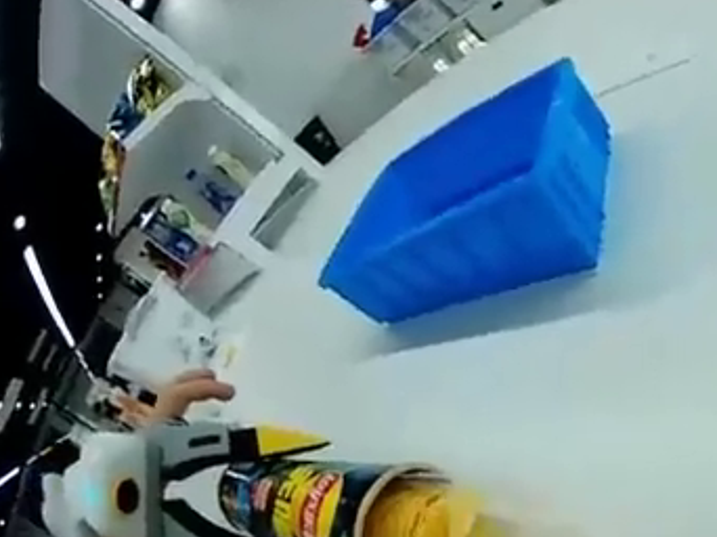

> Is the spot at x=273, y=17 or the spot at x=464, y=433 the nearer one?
the spot at x=464, y=433
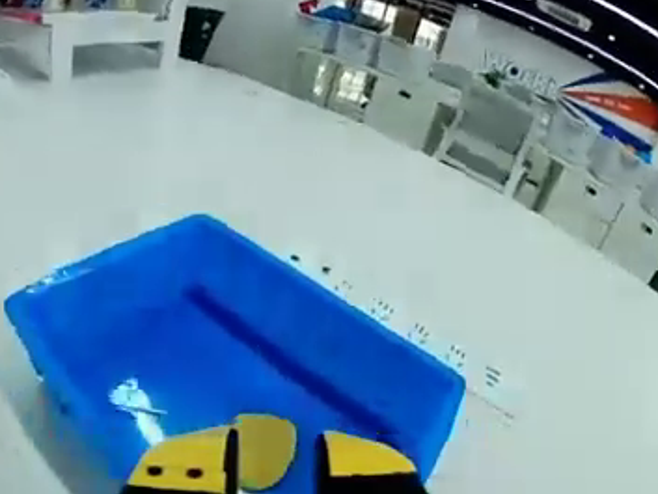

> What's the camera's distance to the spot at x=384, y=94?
221.6 centimeters
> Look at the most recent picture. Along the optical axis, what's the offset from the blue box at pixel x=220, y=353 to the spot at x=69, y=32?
39.0 centimeters
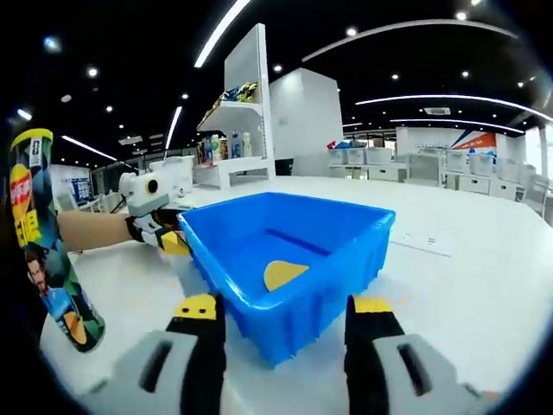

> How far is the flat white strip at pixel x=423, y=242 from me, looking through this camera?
22.4 centimeters
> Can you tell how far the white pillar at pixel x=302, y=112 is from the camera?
269.9 centimeters
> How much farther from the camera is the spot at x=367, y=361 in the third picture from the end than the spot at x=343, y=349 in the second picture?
13.5 centimeters
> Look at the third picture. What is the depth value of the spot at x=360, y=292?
14.9 centimeters
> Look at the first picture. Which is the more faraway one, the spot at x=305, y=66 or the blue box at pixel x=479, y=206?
the spot at x=305, y=66
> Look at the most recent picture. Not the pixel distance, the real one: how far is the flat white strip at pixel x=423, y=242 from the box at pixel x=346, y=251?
21.6 centimeters
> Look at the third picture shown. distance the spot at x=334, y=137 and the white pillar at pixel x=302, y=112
82.9 centimeters
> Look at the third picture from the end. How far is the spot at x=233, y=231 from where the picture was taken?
115.3 centimeters
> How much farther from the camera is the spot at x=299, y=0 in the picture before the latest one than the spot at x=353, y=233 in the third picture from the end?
220.6 centimeters
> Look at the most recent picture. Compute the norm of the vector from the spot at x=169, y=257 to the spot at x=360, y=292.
28.9 centimeters
